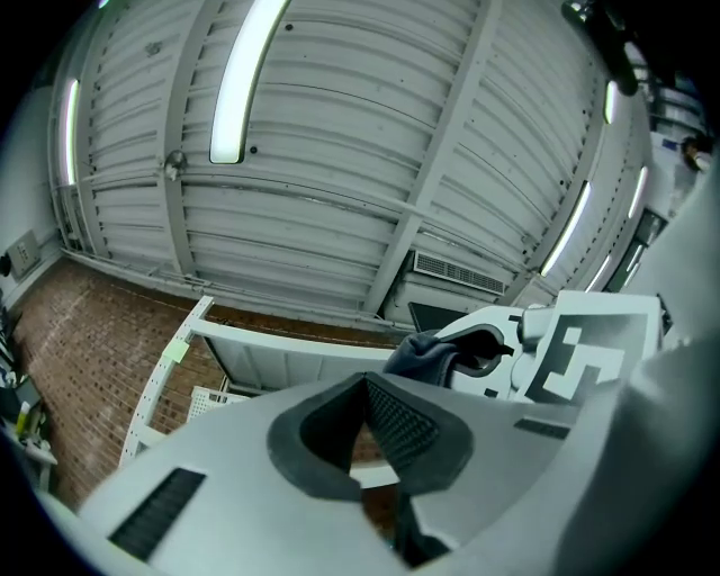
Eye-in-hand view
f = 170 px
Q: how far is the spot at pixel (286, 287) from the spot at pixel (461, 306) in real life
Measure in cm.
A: 182.3 centimetres
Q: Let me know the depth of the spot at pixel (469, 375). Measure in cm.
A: 12.6 centimetres
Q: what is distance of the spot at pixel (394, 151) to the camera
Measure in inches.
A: 40.2 inches
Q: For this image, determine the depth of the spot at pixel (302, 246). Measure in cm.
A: 143.9 centimetres
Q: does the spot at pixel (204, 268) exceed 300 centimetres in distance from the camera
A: No
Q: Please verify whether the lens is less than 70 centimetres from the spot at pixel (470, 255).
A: No
